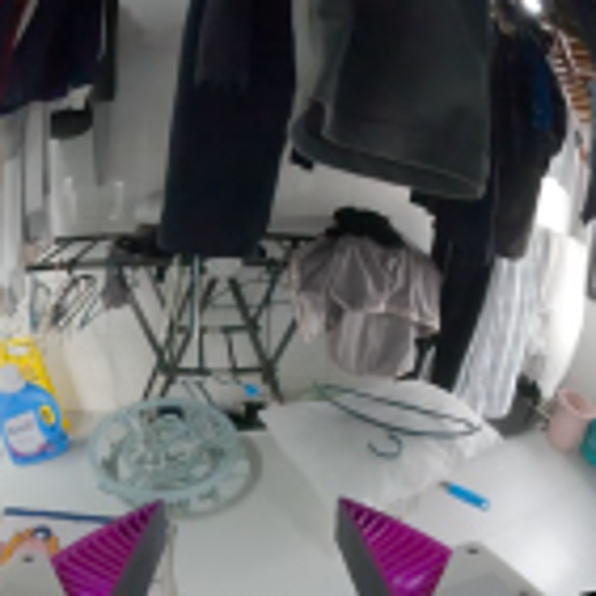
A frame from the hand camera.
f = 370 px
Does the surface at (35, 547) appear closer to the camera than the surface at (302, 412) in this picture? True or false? true
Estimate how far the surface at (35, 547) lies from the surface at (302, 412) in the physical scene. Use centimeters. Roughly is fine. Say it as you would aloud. sixty-one centimetres
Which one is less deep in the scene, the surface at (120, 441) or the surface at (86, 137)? the surface at (120, 441)
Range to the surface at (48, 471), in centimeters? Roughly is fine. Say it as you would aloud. fifty-nine centimetres
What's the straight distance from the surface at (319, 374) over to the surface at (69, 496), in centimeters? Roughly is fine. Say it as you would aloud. one hundred seventy-three centimetres
